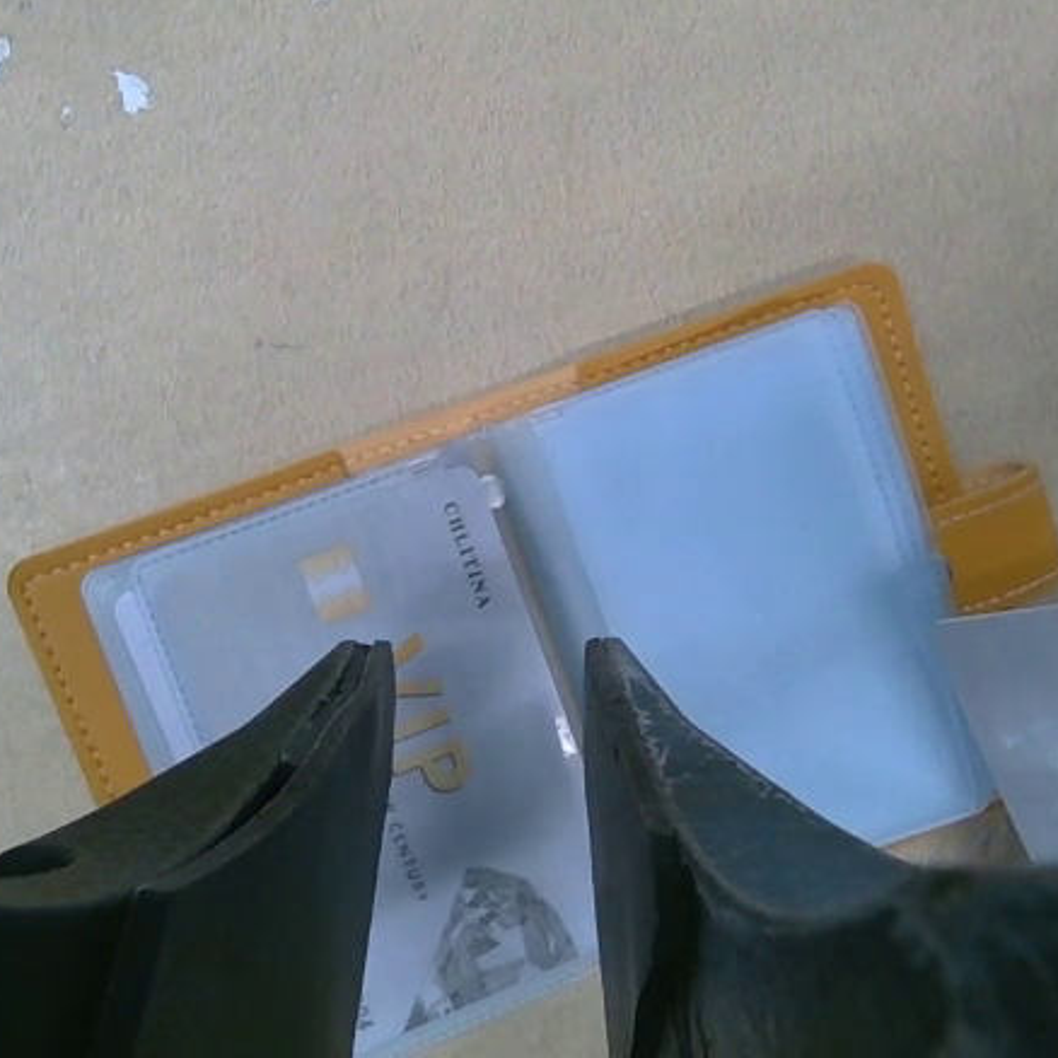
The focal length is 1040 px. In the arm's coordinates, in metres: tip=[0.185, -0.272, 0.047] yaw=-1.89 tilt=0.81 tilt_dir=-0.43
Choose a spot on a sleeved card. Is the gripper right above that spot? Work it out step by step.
Sleeved card: pixel (467, 605)
Where the gripper would land: (475, 639)
Error right in the picture ≈ -0.002 m
Error up in the picture ≈ 0.006 m
Picture right, in the arm's axes = (cos(yaw), sin(yaw)) = (cos(-1.89), sin(-1.89)) = (-0.314, -0.949)
Picture up, in the arm's axes = (-sin(yaw), cos(yaw)) = (0.949, -0.314)
Move = error right × picture right + error up × picture up = -0.002 × (-0.314, -0.949) + 0.006 × (0.949, -0.314) = (0.006, 0.000) m
Target = tip + move = (0.185, -0.272) + (0.006, 0.000) = (0.191, -0.272) m
Distance to move = √(0.006² + 0.000²) = 0.006 m
Lined up (within 0.02 m)? 0.006 < 0.02, so yes
